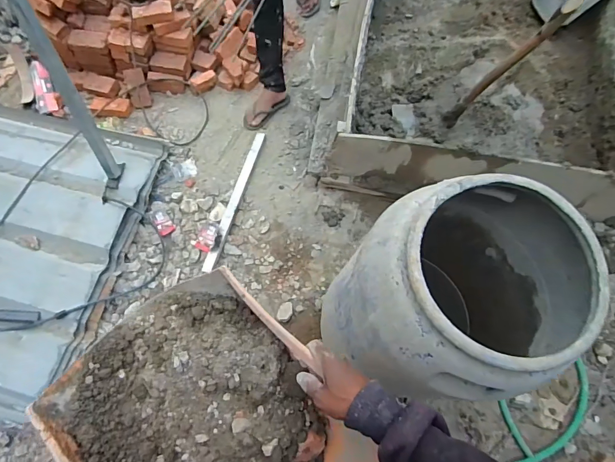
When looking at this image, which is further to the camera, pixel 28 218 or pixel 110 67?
pixel 110 67

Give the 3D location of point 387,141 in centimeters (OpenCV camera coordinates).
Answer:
(25.5, -28.8, 130.2)

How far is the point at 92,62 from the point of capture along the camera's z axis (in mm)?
1737

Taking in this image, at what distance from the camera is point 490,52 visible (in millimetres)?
1838

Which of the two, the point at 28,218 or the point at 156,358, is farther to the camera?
the point at 28,218

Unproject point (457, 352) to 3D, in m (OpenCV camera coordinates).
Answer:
(0.221, 0.182, 0.596)

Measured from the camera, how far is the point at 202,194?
63.43 inches

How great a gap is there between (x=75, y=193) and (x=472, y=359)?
1463mm

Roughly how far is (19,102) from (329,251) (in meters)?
1.625

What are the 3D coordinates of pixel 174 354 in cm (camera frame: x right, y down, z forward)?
(-18.6, 17.1, 52.5)

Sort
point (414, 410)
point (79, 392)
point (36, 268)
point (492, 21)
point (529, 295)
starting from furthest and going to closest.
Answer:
point (492, 21)
point (36, 268)
point (529, 295)
point (79, 392)
point (414, 410)

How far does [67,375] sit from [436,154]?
3.922 feet

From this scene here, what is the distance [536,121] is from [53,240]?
198.1 cm

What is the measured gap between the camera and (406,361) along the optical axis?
670 millimetres

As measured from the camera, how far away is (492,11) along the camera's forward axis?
78.43 inches

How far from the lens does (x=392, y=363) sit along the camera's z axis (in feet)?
2.340

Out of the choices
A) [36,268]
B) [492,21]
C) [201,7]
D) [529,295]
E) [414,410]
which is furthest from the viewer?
[492,21]

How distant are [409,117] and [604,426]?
4.028ft

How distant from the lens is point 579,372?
1325 millimetres

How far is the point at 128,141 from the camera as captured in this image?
1640 mm

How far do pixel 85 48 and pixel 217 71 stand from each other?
57.8 cm

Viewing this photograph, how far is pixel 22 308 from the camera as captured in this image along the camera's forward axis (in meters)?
1.301

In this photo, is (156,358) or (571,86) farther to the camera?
(571,86)
